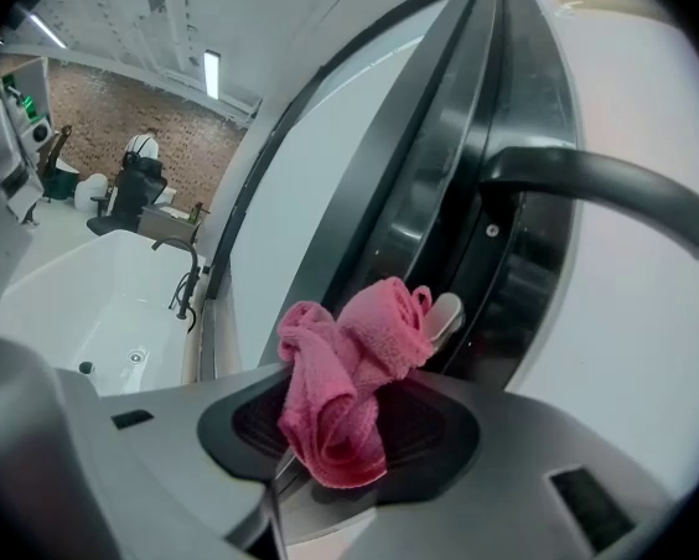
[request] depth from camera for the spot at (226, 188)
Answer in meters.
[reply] 2.116 meters
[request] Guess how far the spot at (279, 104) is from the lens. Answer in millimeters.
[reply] 2053 millimeters
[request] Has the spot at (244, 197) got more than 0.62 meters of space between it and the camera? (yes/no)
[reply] Yes
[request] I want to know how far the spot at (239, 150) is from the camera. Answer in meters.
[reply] 2.076 meters
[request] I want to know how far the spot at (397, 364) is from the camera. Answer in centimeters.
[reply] 7.2 centimeters
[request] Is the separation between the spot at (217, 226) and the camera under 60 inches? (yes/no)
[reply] No
